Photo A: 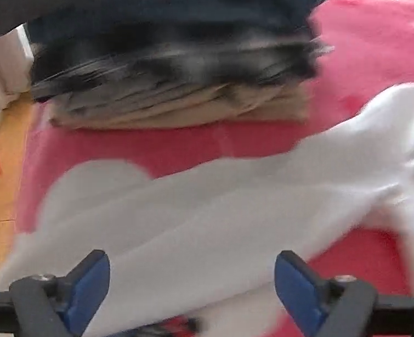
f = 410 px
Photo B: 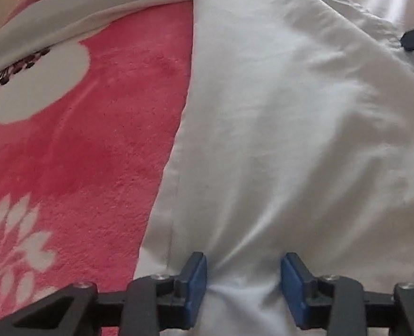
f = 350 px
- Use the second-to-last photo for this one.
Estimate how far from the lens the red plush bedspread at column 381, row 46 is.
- Its depth is about 483mm.
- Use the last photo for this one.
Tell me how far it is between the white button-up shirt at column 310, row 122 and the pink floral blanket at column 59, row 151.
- Around 150mm.
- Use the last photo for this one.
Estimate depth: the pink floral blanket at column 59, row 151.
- 203mm.
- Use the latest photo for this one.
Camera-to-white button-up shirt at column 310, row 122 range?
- Around 192mm.
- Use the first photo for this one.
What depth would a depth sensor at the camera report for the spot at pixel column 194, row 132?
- Roughly 350mm from the viewpoint.
